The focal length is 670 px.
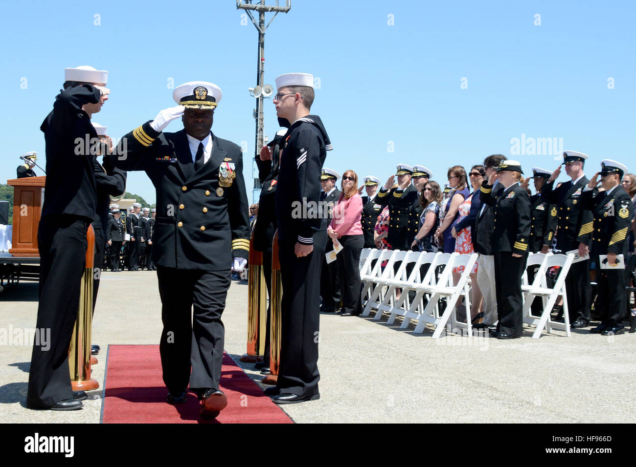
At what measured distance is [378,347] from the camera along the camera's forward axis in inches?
311

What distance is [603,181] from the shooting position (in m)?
9.62

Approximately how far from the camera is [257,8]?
90.1ft

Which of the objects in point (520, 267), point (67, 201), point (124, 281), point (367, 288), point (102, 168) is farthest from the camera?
point (124, 281)

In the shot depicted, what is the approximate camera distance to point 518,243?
866 centimetres

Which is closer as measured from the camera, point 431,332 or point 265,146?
point 265,146

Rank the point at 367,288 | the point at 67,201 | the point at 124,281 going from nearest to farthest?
the point at 67,201, the point at 367,288, the point at 124,281

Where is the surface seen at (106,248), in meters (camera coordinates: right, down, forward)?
(-6.94, 0.51, 22.17)

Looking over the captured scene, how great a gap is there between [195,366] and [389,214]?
28.6 feet

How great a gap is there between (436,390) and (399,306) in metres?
4.58

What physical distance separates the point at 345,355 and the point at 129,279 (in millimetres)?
12743

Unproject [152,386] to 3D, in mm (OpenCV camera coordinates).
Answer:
(-1352, 1252, 5520)

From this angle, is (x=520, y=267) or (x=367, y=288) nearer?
(x=520, y=267)

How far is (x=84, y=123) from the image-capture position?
16.1 feet

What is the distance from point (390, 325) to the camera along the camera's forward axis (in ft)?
33.1

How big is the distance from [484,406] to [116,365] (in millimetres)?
3455

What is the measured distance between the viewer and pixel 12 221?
12.4 meters

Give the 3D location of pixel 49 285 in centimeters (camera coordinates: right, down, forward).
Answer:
(-192, 37, 481)

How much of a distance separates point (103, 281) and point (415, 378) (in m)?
13.3

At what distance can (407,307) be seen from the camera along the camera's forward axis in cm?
1181

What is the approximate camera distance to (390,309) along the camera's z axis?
1041 centimetres

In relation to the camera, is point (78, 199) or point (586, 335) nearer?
point (78, 199)

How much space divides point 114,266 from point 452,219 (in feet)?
52.5
